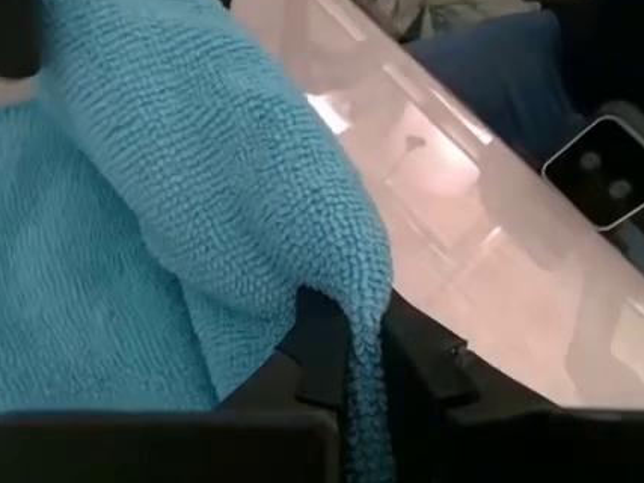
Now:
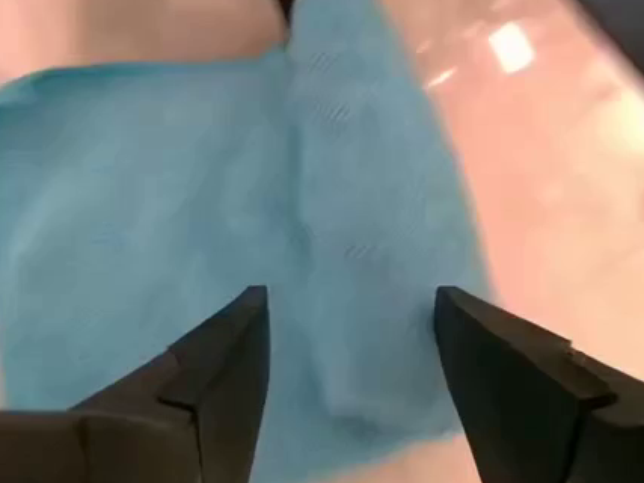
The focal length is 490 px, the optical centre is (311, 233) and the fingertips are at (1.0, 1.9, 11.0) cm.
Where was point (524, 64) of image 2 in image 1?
[342, 129]
